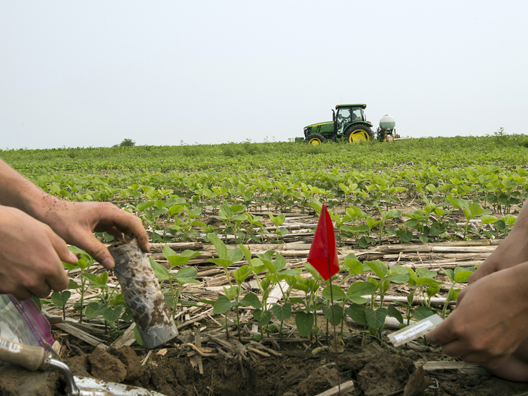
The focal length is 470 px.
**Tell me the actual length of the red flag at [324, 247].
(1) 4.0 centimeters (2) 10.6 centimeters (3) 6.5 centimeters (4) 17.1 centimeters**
2

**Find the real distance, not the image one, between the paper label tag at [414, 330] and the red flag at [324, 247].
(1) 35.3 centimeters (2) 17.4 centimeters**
2

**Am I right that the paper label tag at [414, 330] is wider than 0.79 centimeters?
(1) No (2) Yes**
2

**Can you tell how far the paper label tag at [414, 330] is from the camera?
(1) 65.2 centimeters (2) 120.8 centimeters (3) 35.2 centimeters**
1

